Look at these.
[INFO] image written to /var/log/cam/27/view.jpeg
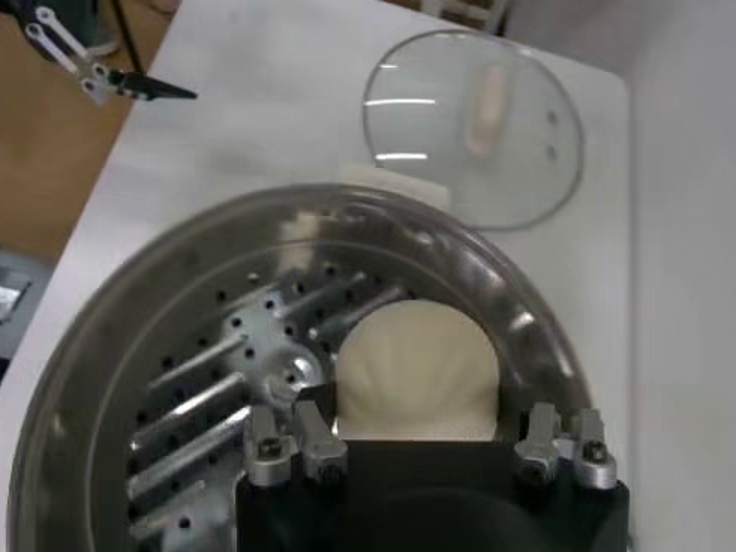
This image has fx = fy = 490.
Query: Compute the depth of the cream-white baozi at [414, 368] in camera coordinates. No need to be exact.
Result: Estimated at 22 cm.
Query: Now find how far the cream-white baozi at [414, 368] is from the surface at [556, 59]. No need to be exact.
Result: Roughly 61 cm.
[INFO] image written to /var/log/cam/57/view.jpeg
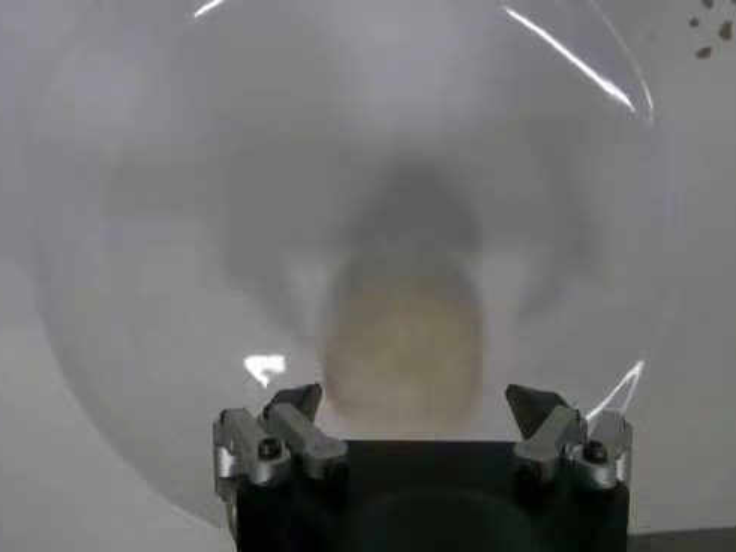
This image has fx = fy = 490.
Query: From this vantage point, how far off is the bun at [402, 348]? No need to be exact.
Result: The depth is 26 cm.
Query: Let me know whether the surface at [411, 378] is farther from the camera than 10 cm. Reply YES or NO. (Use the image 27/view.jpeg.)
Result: YES
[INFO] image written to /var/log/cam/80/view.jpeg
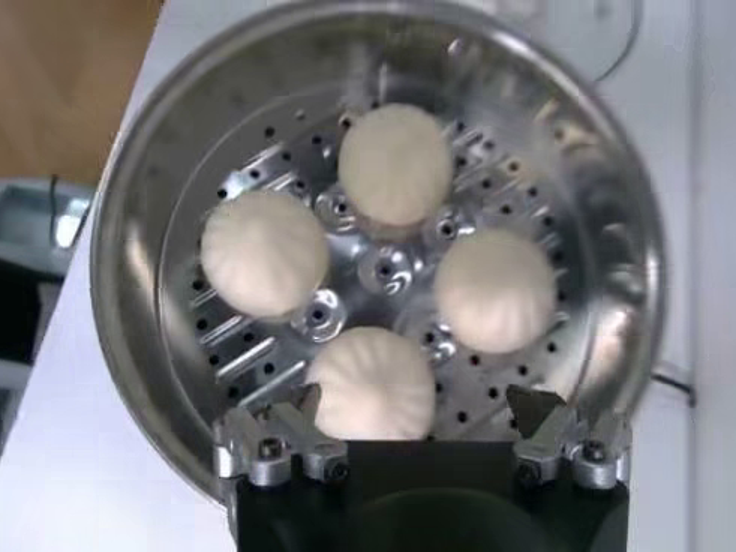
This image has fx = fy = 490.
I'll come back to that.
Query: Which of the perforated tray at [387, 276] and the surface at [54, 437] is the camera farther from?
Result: The farther one is the surface at [54, 437].
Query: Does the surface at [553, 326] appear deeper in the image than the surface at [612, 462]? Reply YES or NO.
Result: YES
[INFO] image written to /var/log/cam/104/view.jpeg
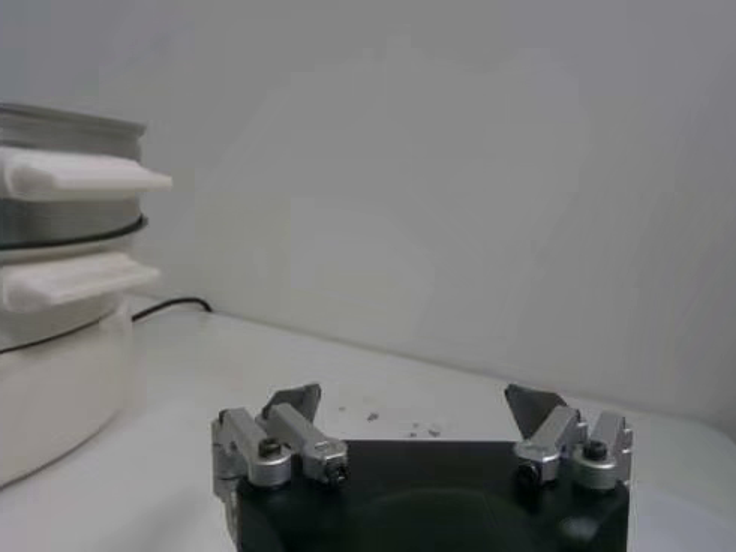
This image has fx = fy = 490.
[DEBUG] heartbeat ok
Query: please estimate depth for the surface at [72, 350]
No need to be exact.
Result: It's about 32 cm away.
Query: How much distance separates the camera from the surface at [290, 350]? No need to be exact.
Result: Roughly 56 cm.
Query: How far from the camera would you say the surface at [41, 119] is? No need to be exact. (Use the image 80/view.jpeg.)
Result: Estimated at 131 cm.
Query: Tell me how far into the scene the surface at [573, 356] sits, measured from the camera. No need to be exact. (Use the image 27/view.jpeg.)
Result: 28 cm or so.
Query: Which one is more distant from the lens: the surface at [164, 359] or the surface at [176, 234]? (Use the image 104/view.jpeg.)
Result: The farther one is the surface at [176, 234].
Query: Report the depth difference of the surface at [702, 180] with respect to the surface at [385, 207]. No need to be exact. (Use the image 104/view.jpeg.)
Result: -10 cm.
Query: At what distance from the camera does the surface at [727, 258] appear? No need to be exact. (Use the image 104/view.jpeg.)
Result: It's roughly 46 cm from the lens.
